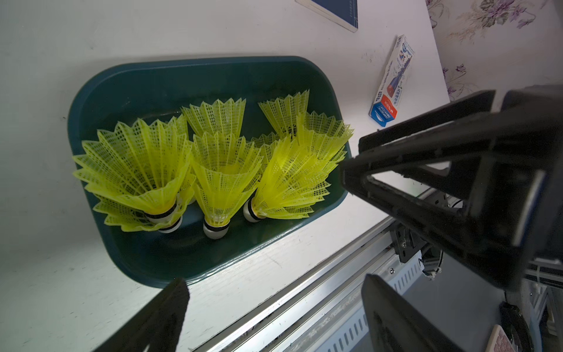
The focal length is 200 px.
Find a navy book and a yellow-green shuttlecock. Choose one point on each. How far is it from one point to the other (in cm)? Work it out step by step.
Navy book: at (344, 13), depth ≈ 34.0 cm
Yellow-green shuttlecock: at (227, 150), depth ≈ 19.7 cm
Difference across the image ≈ 28.9 cm
Depth difference = 34.0 - 19.7 = 14.3 cm
Straight-line distance = √(difference across the image² + depth difference²) = √(28.9² + 14.3²) = 32.2 cm
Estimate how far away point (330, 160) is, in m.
0.23
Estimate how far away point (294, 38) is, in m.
0.30
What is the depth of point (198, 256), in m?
0.18
